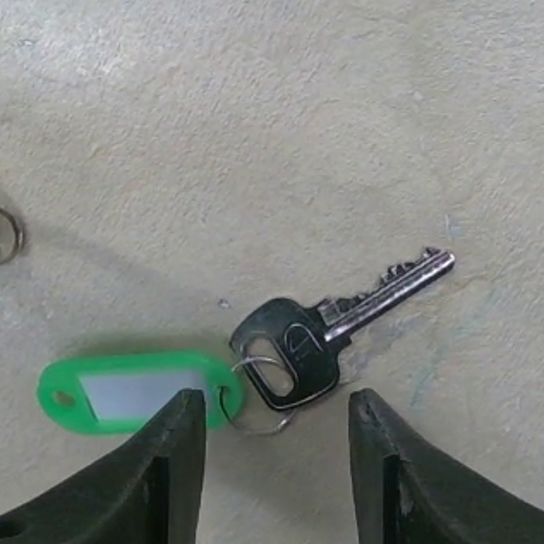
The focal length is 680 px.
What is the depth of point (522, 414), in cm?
15.2
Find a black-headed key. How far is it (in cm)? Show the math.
Position in the image: (309, 338)
Endpoints: (249, 375), (454, 256)
Size in pixels = √((454 − 249)² + (375 − 256)²) = 237 px
Actual size ≈ 5.3 cm
Depth = focal length × actual size ÷ size in pixels = 680 × 5.3 ÷ 237 = 15.2 cm
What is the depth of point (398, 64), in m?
0.138
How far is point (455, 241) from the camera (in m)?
0.145
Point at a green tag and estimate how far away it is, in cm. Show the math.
Position in the image: (95, 395)
Endpoints: (38, 399), (242, 387)
Size in pixels = √((242 − 38)² + (399 − 387)²) = 204 px
Actual size ≈ 4.9 cm
Depth = focal length × actual size ÷ size in pixels = 680 × 4.9 ÷ 204 = 16.3 cm
